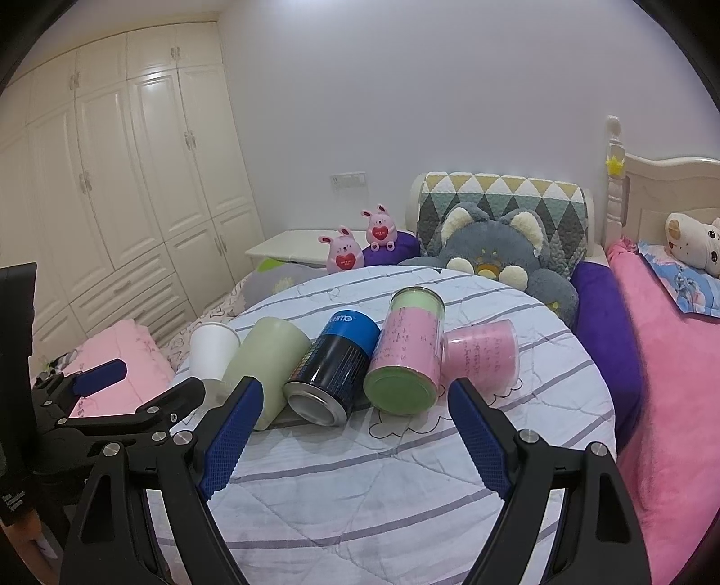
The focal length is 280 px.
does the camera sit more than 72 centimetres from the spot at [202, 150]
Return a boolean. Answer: true
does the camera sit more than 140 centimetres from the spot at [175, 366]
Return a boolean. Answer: false
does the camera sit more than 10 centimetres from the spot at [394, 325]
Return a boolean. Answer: true
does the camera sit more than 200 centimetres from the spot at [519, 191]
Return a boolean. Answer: false
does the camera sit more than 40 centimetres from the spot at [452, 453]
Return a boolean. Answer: false
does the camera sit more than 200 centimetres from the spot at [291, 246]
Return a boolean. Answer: false
